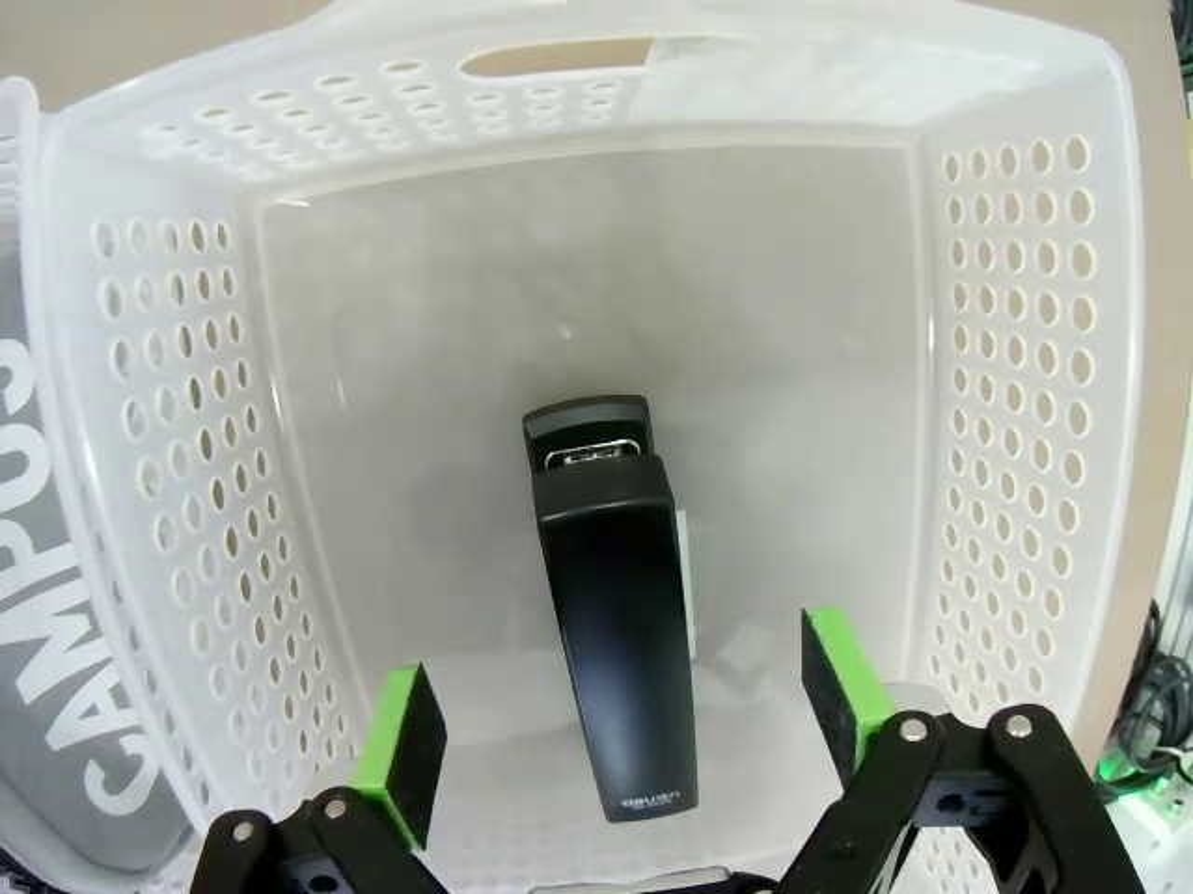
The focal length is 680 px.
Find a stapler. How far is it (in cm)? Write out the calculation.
Location: (617, 626)
Endpoints: (558, 618), (685, 596)
Span in pixels = sqrt((685 - 558)^2 + (618 - 596)^2) = 129 px
Real span: about 2.7 cm
Distance from the camera = focal length * real span / span in pixels = 680 * 2.7 / 129 = 14.2 cm
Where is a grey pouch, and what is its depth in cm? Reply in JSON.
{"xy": [47, 634], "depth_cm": 14.4}
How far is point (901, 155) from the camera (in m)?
0.162
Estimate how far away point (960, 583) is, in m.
0.182
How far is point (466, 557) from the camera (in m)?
0.187
